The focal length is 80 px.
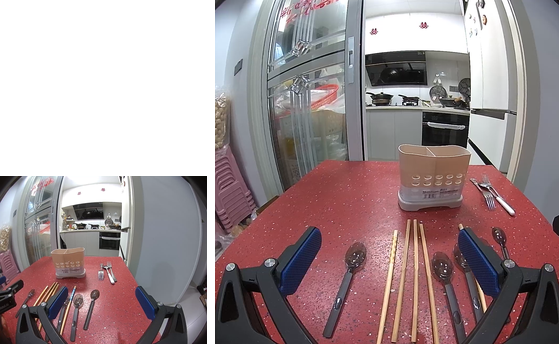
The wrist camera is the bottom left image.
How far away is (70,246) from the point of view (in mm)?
2175

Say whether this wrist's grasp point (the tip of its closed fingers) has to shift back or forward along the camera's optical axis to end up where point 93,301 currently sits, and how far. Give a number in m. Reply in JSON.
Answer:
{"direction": "forward", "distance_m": 0.115}

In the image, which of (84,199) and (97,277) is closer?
(97,277)

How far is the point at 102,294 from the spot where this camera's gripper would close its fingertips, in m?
0.170

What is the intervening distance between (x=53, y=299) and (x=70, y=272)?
295mm

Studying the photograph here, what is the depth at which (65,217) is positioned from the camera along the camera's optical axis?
2.066 meters

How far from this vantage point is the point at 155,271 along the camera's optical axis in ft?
1.380

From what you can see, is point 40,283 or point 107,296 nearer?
point 107,296

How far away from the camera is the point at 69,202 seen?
5.570 ft

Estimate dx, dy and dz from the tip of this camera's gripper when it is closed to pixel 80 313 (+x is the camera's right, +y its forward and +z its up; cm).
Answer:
(-6.3, 7.0, -11.0)

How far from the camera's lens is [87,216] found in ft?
7.022

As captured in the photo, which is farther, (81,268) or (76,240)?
(76,240)

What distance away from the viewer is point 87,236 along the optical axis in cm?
197.1

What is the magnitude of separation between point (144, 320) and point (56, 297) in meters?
0.238

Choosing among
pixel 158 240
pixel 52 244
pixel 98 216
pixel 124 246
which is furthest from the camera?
pixel 98 216

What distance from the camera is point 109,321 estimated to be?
0.584ft

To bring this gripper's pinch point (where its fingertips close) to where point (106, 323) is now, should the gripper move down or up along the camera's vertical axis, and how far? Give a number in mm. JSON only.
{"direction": "down", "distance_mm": 125}

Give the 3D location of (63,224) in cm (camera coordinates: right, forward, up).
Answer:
(-122.7, 212.2, 129.1)

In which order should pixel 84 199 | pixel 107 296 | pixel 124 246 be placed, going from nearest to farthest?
pixel 107 296, pixel 124 246, pixel 84 199

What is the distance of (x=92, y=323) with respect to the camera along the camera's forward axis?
170mm

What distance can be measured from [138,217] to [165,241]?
0.214m

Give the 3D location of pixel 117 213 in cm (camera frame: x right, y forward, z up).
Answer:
(47.0, 203.4, 152.8)

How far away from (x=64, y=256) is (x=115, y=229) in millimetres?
1899

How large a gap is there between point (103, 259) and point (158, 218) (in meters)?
0.489

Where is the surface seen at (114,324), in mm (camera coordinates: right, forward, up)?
(35, 169, -163)

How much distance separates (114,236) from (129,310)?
187.1 centimetres

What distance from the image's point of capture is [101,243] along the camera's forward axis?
6.520 feet
